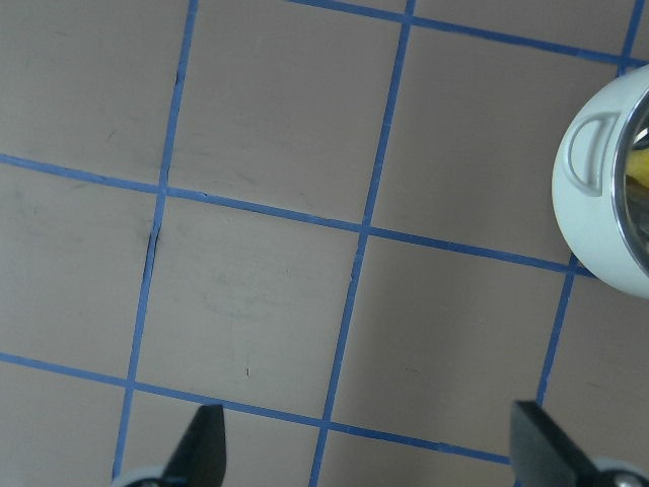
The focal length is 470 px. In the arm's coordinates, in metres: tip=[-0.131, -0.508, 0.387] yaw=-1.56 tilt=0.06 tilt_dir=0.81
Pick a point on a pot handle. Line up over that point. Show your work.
Pot handle: pixel (591, 188)
Where the gripper would land: (351, 272)
Gap right in the picture ≈ 0.211 m
Gap up in the picture ≈ 0.088 m
Picture right, in the arm's axes = (cos(yaw), sin(yaw)) = (cos(-1.56), sin(-1.56)) = (0.011, -1.000)
Picture up, in the arm's axes = (-sin(yaw), cos(yaw)) = (1.000, 0.011)
Move = gap right * picture right + gap up * picture up = 0.211 * (0.011, -1.000) + 0.088 * (1.000, 0.011) = (0.090, -0.210) m
Goal = tip + move = (-0.131, -0.508) + (0.090, -0.210) = (-0.041, -0.718) m
Distance to move = sqrt(0.090^2 + (-0.210)^2) = 0.228 m
Lined up to begin with (within 0.02 m)? 0.228 >= 0.02, so no
